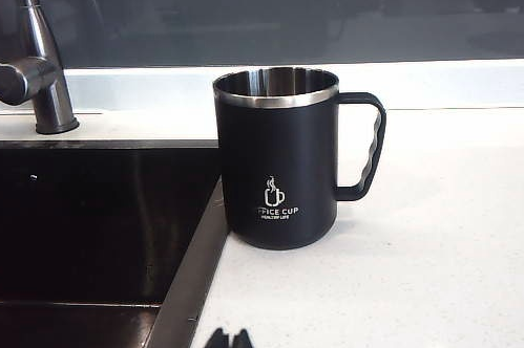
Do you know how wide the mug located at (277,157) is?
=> 109 millimeters
